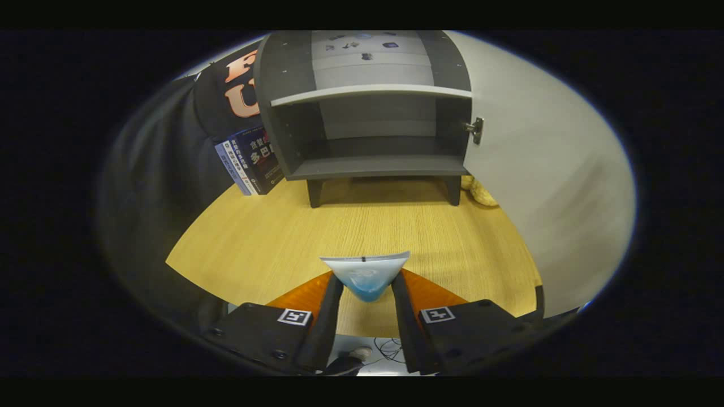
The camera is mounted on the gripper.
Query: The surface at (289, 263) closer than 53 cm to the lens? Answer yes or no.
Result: yes
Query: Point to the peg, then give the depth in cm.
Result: I'd need a view that shows the peg, and this one doesn't.
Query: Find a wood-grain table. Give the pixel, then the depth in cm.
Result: (271, 243), 35 cm
